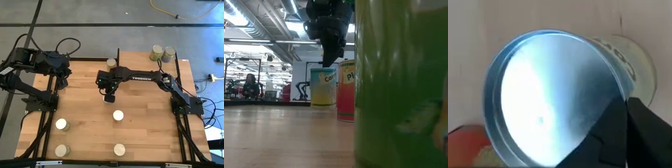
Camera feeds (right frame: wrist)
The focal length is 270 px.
- Which one is more distant from the lens: the spot at pixel (529,105) or the spot at pixel (658,163)?
- The spot at pixel (529,105)
- How far back from the lens is the shiny round lid at (539,104) (millimetres)?
- About 127 mm
- Work out how far the spot at pixel (663,157) is from the camera's viewpoint. [millimetres]
- About 61 mm
- what's the real distance the spot at pixel (658,163) to the shiny round lid at (539,104)
[millimetres]
- About 73 mm
- depth from camera for the spot at pixel (546,124)
[millimetres]
- About 127 mm
